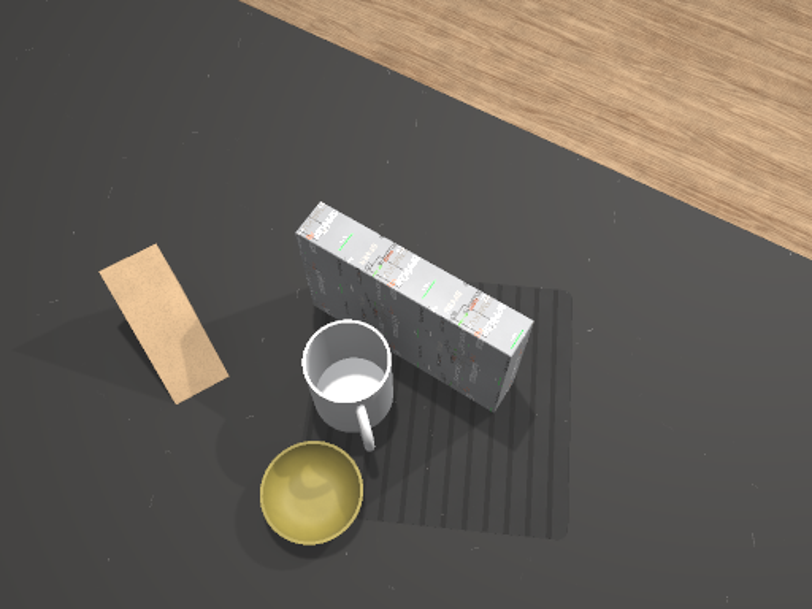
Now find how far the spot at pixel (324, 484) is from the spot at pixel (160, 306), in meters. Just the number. 0.256
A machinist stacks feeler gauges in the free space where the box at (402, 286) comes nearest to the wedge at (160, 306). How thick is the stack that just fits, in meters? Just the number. 0.121
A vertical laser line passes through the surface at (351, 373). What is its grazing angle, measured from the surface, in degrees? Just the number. 90
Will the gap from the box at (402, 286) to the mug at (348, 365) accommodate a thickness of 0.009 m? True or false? true
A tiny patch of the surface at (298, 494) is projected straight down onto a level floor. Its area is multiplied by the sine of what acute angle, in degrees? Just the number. 90
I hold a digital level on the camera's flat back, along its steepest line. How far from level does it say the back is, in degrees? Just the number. 25
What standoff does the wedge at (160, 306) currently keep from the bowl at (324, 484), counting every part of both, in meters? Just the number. 0.120
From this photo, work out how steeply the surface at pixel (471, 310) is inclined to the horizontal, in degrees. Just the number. 0
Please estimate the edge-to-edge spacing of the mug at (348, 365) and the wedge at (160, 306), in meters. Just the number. 0.097
